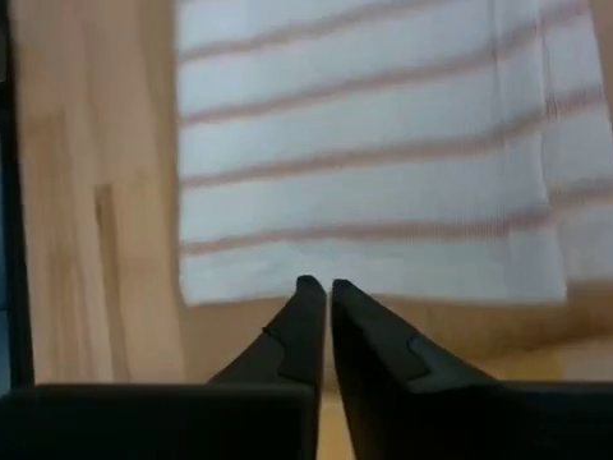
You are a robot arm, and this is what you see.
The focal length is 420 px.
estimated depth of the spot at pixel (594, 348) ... 0.14 m
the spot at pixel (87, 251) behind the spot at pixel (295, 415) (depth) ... 0.20 m
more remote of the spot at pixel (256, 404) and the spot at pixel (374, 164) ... the spot at pixel (374, 164)
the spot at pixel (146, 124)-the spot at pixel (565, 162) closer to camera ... the spot at pixel (565, 162)
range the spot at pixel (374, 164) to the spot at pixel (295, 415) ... 0.15 m
